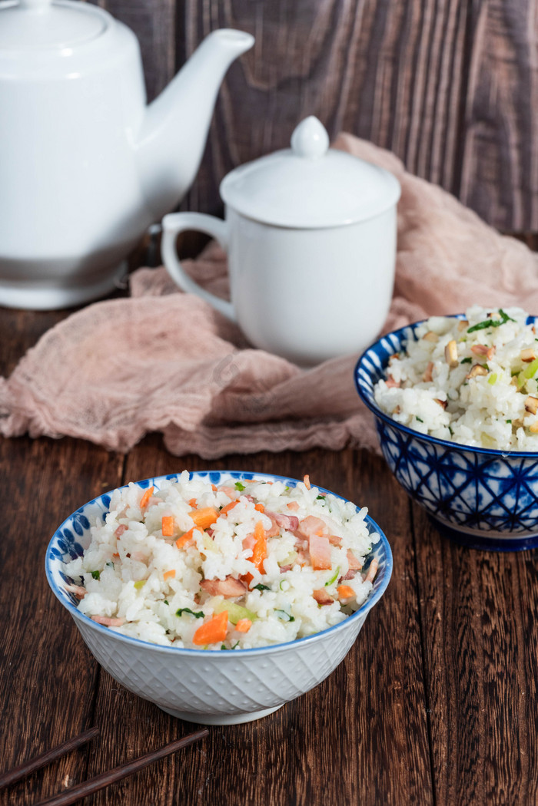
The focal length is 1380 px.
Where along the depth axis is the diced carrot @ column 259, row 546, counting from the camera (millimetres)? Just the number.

476

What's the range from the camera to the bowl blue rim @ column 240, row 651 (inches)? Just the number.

17.4

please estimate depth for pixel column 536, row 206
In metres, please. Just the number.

0.921

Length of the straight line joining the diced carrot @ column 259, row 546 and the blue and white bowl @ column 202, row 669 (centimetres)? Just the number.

5.0

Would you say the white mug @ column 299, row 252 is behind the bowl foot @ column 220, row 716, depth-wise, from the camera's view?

Yes.

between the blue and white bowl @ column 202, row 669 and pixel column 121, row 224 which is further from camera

pixel column 121, row 224

